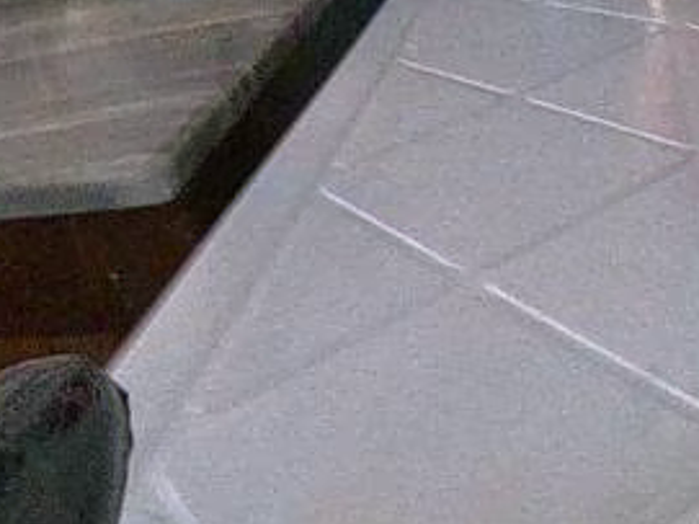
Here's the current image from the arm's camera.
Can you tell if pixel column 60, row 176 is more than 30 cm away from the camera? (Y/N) Y
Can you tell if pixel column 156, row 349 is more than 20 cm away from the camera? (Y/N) Y
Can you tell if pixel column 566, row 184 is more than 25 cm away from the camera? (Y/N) Y
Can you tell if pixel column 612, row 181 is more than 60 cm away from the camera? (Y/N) N
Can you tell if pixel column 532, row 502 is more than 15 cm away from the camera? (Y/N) Y
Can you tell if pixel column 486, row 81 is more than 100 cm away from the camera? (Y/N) N
